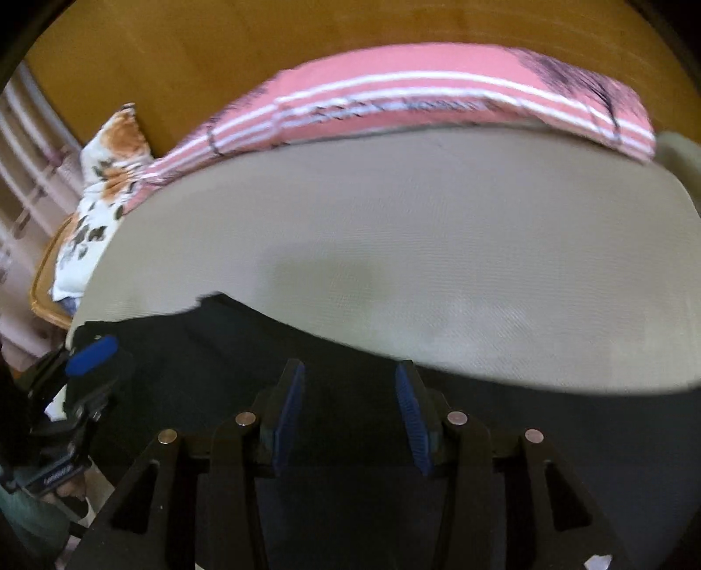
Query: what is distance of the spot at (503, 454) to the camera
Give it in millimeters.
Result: about 61mm
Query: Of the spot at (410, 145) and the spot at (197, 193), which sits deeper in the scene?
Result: the spot at (197, 193)
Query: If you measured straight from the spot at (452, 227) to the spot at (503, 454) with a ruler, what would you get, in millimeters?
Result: about 180mm
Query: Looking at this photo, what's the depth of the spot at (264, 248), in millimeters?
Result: about 254mm
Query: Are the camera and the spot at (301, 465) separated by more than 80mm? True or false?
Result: true
